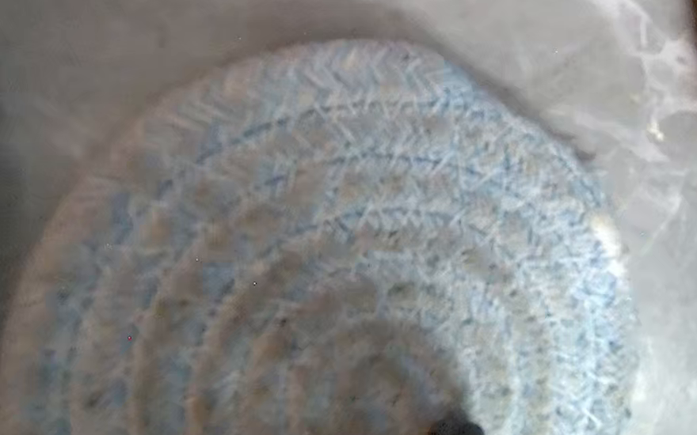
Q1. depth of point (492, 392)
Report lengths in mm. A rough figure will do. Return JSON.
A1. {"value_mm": 96}

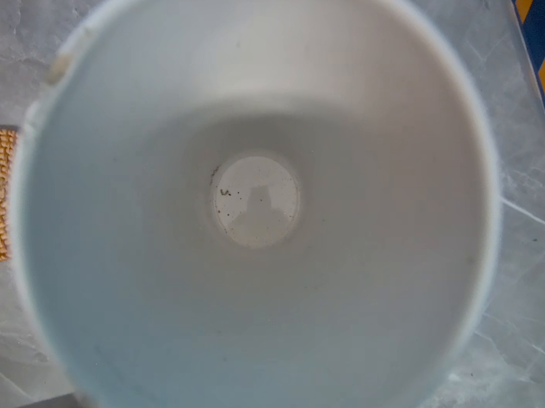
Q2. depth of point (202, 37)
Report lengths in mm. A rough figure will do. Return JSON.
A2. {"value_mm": 48}

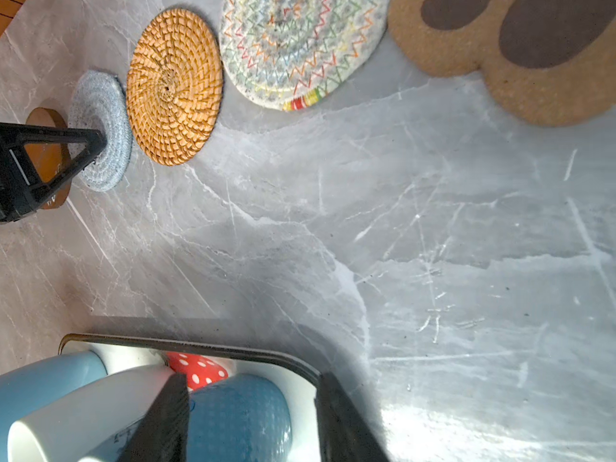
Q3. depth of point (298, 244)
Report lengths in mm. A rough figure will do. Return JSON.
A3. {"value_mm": 199}

